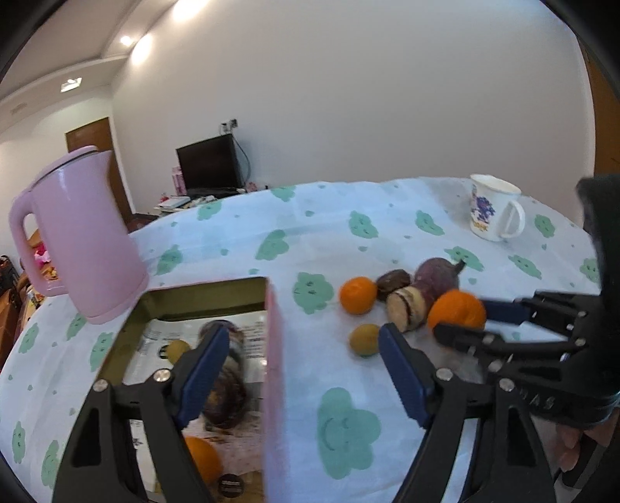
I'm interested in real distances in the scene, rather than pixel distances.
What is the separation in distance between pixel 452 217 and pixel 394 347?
387mm

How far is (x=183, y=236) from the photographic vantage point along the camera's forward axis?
0.360 meters

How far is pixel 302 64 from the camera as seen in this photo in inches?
42.08

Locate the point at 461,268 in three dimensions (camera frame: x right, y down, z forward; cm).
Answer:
(14.8, 0.3, 18.7)

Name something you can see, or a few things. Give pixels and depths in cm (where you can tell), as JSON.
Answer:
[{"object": "small green fruit", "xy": [176, 349], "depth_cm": 17.5}, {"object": "white mug", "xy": [494, 207], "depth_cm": 27.8}, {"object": "pink kettle", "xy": [83, 236]}]

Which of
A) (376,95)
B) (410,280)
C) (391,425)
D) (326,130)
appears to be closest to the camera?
(391,425)

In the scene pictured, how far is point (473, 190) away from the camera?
31.0 centimetres

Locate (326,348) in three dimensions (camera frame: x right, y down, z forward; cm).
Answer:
(1.9, 7.2, 19.4)

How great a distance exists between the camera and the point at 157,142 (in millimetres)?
2106

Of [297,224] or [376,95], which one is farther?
[376,95]

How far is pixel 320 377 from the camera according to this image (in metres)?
0.171

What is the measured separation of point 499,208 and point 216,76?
204.9cm

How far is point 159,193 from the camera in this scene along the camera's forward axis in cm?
258.1

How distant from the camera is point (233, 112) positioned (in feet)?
4.873

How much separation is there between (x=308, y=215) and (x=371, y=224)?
0.105m

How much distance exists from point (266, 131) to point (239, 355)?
5.417ft

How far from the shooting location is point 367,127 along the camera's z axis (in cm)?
114.7

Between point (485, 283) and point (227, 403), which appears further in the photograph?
point (485, 283)
